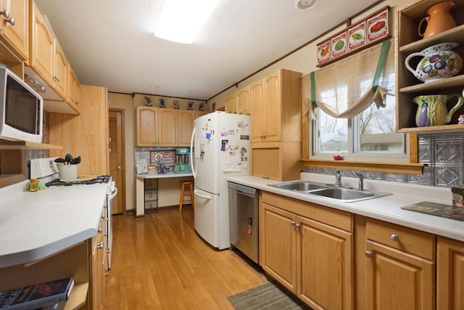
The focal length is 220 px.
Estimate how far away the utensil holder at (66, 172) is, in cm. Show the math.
Edge pixels: (58, 172), (77, 172)
Physical size ≈ 20.3 cm
Size in the image = 77 − 58 = 19 px
Distance from the camera = focal length × physical size ÷ size in the image = 220 × 20.3 ÷ 19 = 235.1 cm
